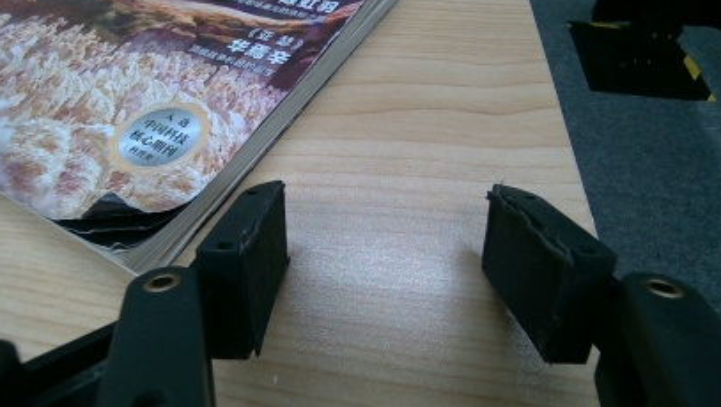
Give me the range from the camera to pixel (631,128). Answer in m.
0.961 m
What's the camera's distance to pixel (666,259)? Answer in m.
0.781 m
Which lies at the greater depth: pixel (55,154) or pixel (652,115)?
Pixel (652,115)
